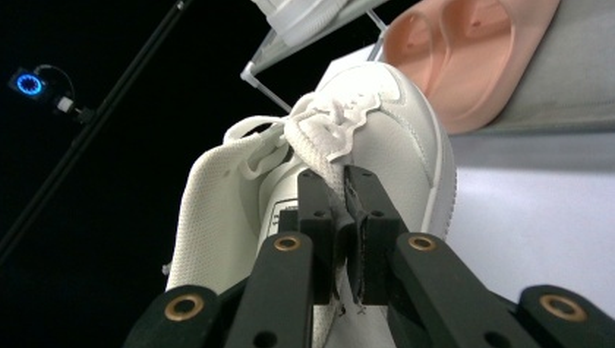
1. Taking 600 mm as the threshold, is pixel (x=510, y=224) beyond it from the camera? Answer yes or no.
no
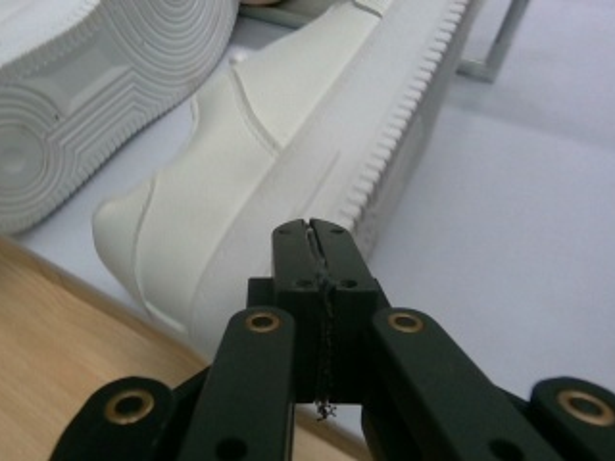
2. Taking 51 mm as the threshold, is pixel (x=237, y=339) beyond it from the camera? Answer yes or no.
yes
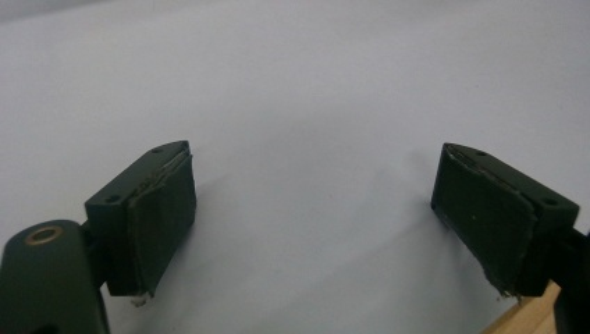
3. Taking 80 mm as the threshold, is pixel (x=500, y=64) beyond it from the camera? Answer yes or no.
yes
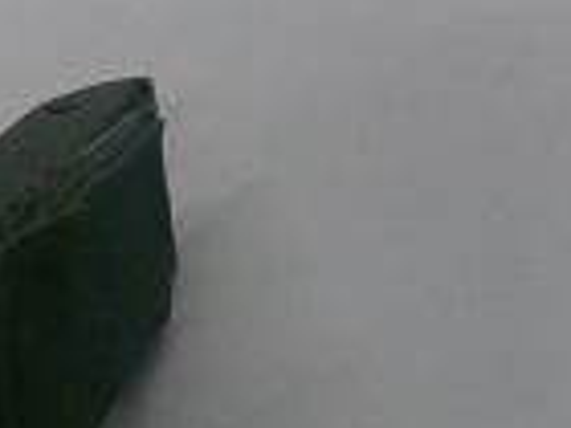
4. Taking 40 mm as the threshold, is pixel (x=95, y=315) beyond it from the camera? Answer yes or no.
yes
